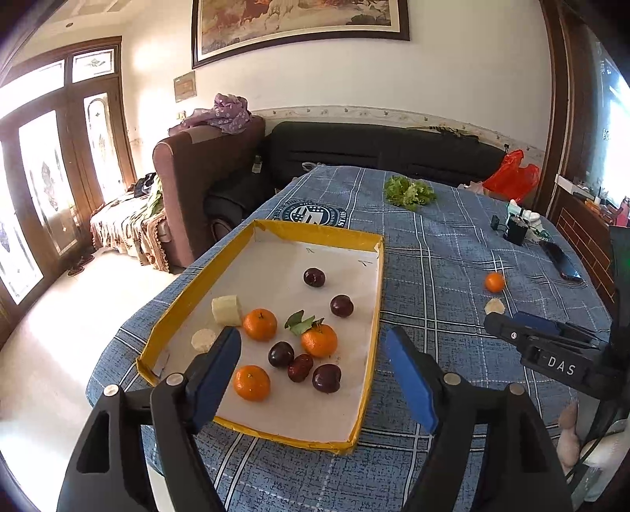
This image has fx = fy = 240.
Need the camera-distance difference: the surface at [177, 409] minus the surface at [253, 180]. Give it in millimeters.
-1397 mm.

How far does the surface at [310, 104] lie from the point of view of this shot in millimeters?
1563 mm.

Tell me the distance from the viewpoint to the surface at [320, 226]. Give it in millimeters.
394 mm.

